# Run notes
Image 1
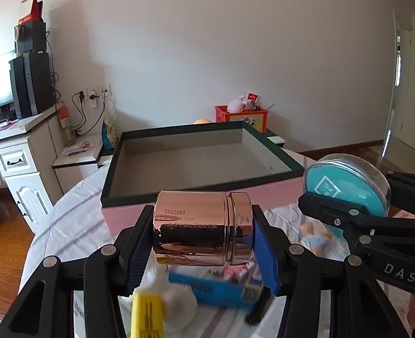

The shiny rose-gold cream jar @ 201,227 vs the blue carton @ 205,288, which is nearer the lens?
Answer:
shiny rose-gold cream jar
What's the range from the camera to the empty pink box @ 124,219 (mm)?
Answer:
242
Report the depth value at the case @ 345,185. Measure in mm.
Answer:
127
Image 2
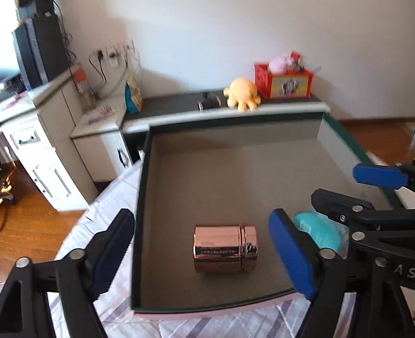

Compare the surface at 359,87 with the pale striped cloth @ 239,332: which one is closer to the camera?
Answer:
pale striped cloth @ 239,332
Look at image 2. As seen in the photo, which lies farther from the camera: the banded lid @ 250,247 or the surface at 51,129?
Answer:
surface at 51,129
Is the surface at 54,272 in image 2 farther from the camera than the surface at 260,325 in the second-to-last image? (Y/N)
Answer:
N
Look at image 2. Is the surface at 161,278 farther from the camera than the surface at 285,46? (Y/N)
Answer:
N
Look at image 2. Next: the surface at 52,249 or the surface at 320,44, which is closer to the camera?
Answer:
surface at 52,249
